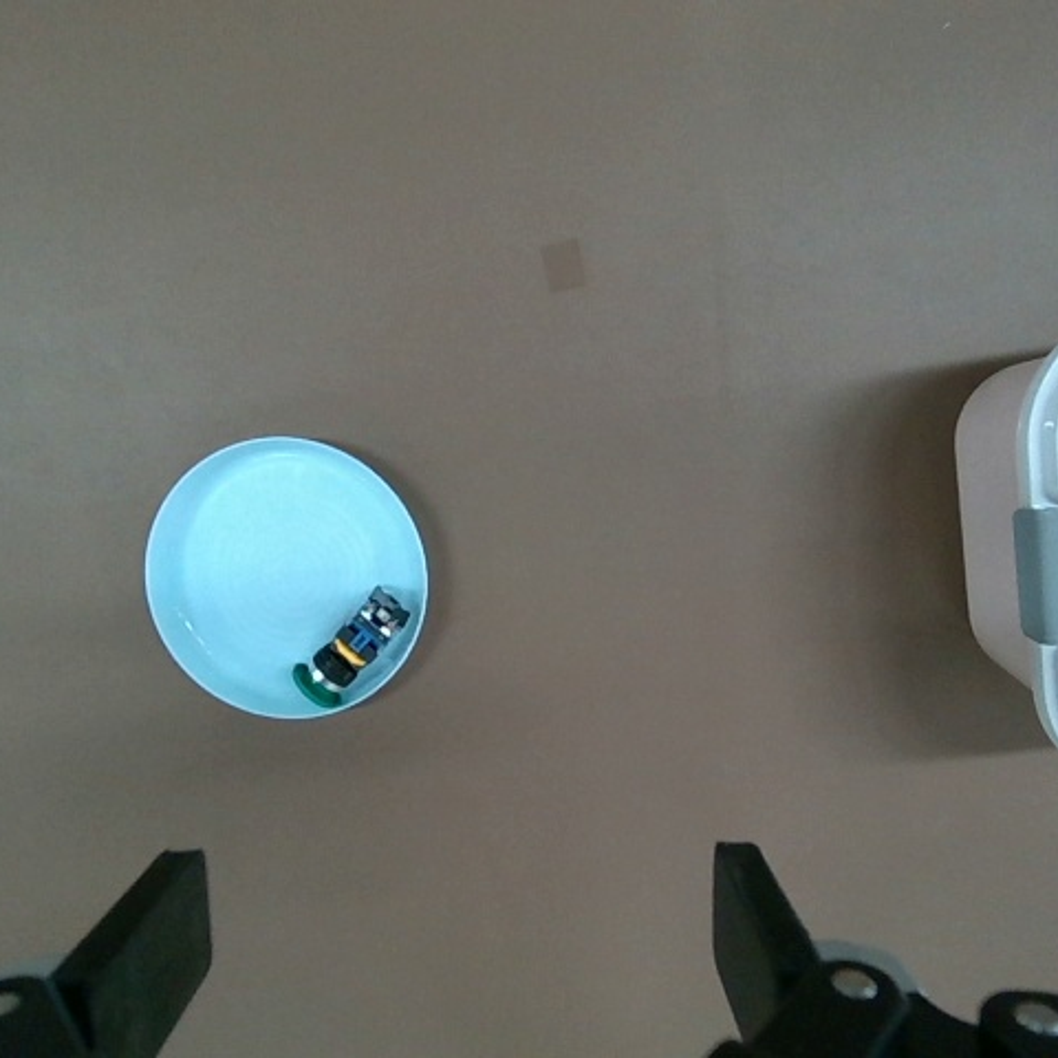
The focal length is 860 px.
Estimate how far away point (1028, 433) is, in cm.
39.2
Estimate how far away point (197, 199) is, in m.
0.537
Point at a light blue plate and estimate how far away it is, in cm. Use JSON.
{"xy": [281, 530], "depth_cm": 56.1}
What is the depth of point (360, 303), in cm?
54.2
